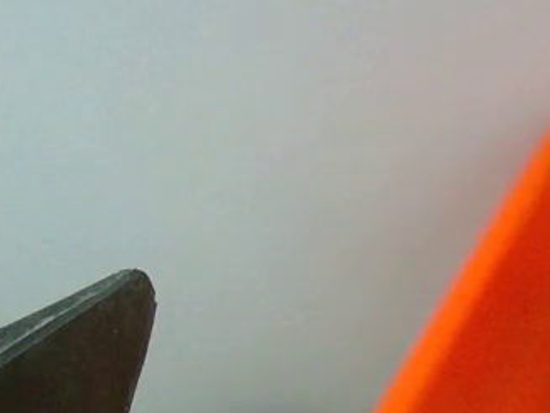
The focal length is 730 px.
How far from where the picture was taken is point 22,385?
4.16 inches

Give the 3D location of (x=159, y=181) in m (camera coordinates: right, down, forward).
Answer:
(-0.071, -0.016, 0.481)

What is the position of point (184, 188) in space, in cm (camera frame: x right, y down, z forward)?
(-5.6, -1.2, 48.2)

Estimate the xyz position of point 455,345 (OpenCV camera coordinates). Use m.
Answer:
(0.085, 0.065, 0.334)

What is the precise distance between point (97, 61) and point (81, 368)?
0.340 metres

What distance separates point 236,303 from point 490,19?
0.272 meters

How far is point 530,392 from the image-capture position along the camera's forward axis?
14.61 inches

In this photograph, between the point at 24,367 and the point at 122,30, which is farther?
the point at 122,30

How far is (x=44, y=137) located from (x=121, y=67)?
0.245 ft

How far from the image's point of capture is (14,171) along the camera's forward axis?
49.3cm

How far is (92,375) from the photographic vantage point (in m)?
0.128

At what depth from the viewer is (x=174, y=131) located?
0.457 metres

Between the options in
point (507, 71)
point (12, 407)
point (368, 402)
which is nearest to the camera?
point (12, 407)

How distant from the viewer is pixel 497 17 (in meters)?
0.382

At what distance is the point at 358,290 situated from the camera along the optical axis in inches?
20.32

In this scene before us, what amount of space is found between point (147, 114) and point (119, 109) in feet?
0.056

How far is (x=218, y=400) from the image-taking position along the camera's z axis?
0.610 meters

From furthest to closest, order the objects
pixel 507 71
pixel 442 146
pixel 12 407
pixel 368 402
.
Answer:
pixel 368 402 > pixel 442 146 > pixel 507 71 > pixel 12 407

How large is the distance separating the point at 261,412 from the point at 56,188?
0.254m

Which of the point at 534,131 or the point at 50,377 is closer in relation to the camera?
the point at 50,377

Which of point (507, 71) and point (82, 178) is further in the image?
point (82, 178)

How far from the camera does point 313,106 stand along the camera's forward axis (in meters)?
0.434
